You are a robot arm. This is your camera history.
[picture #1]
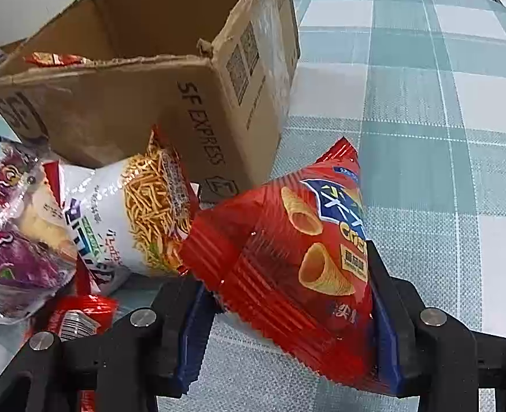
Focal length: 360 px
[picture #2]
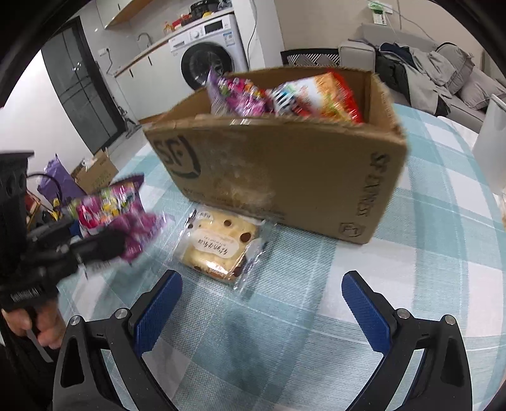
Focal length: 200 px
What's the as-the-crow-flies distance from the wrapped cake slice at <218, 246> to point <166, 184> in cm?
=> 15.4
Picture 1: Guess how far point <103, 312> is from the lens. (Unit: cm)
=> 17.4
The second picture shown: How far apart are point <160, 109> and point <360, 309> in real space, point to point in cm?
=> 267.0
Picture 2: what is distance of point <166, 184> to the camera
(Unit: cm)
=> 25.3
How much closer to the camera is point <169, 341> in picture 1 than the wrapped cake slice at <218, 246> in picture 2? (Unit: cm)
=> 8.8
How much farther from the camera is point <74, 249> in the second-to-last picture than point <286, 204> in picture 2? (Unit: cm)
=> 4.8
